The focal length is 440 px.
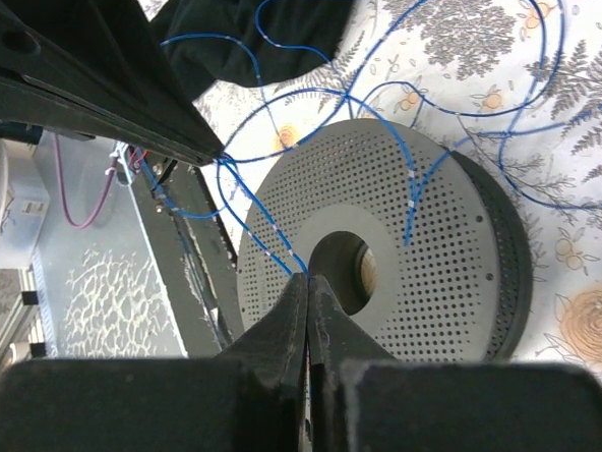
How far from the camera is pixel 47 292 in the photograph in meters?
0.800

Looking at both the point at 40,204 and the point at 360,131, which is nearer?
the point at 360,131

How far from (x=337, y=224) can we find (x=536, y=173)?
0.128m

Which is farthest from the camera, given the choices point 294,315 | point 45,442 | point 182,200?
point 182,200

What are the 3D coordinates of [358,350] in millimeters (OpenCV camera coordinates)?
(11, 23, 81)

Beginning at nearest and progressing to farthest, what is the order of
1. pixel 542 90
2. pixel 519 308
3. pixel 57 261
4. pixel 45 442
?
1. pixel 45 442
2. pixel 519 308
3. pixel 542 90
4. pixel 57 261

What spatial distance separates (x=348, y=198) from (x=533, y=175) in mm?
116

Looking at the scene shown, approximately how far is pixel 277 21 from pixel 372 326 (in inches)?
10.92

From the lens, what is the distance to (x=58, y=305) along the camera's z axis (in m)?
0.761

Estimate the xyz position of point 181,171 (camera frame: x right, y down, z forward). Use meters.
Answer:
(-0.143, -0.065, 0.532)

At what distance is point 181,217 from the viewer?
0.524 meters

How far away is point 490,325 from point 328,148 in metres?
0.150

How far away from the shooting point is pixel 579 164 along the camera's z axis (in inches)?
9.95

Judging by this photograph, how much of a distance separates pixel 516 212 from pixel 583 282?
0.055 metres

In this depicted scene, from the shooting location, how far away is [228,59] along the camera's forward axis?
42.5 centimetres

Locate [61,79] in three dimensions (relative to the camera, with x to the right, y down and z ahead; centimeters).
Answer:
(-8.4, -5.1, 15.6)

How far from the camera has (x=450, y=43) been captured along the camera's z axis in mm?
313

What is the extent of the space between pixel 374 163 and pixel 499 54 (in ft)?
0.384

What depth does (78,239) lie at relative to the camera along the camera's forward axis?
2.362 feet

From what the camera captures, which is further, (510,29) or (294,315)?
(510,29)

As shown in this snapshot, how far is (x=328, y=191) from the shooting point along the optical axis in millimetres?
293

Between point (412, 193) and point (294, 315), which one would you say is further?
point (412, 193)

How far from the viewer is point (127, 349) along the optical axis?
58.6cm
